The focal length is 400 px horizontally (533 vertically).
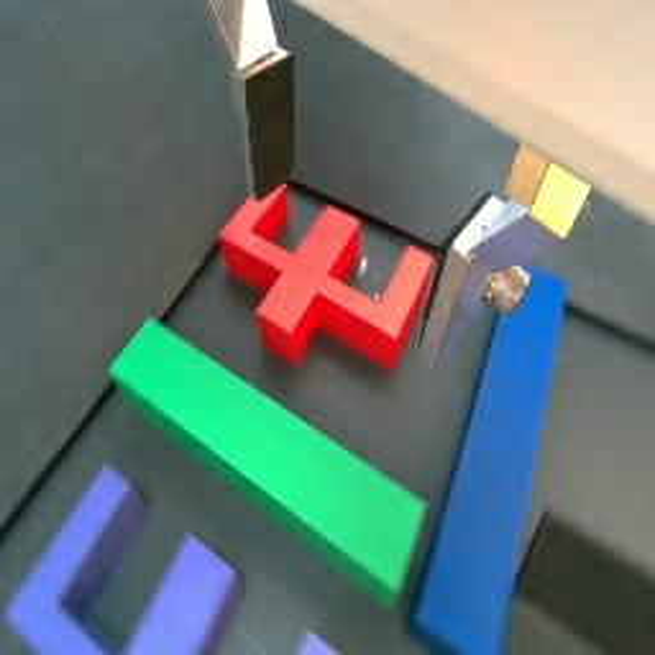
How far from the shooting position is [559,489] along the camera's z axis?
24.6cm

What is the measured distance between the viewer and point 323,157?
371 millimetres

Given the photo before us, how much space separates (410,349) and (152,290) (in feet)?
0.66

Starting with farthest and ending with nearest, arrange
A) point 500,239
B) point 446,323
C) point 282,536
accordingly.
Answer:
point 282,536 → point 446,323 → point 500,239

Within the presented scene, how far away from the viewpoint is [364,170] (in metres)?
0.36

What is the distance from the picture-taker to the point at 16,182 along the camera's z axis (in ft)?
0.84

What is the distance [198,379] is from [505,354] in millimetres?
192

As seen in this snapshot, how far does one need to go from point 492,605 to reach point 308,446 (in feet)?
0.35

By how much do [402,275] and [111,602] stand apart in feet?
0.79

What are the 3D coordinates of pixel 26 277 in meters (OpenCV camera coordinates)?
(-0.189, -0.026, 0.256)

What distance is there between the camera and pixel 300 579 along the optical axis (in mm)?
228

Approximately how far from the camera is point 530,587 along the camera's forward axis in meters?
0.21

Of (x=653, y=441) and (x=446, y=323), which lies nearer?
(x=446, y=323)

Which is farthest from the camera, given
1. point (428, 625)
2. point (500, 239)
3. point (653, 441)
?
point (653, 441)

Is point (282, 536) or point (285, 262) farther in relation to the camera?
point (285, 262)

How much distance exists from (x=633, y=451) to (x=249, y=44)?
28.9 centimetres

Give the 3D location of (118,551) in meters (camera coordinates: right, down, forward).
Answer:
(-0.117, 0.097, 0.232)

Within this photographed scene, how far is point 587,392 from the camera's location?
0.908ft

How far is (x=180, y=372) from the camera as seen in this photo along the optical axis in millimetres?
252

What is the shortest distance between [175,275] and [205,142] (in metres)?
0.10

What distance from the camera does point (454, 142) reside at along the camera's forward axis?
32.7 cm

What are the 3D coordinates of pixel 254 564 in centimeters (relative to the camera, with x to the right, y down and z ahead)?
(-3.8, 10.2, 23.2)

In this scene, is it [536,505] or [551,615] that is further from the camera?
[536,505]
